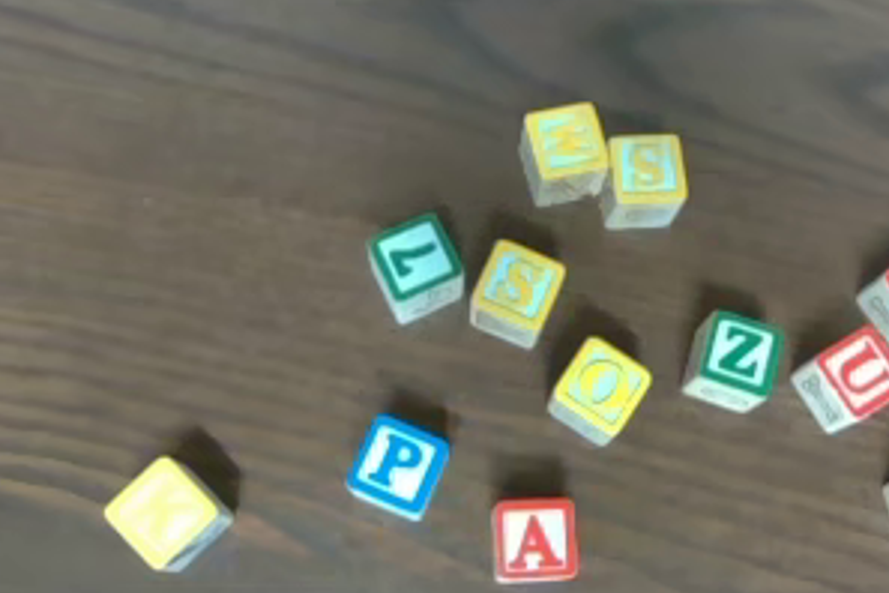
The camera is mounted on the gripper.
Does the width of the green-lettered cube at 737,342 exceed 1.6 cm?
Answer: Yes.
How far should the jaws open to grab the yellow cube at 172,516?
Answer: About 3.5 cm.
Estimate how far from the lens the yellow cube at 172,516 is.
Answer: About 35.1 cm.
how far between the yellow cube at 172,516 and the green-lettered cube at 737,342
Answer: About 22.4 cm.
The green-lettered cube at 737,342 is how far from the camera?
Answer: About 38.7 cm.
